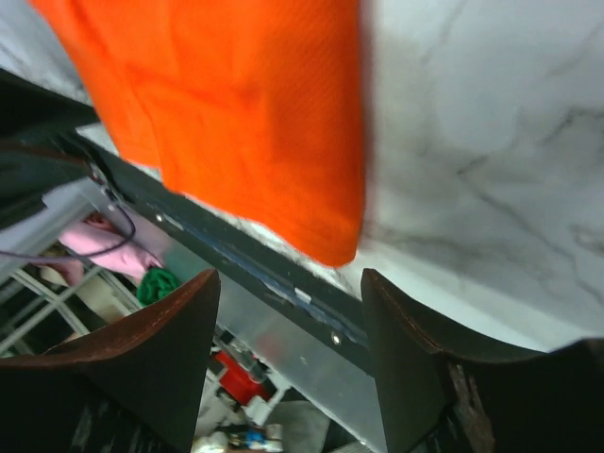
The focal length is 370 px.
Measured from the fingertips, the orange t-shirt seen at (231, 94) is 2.9 inches away.
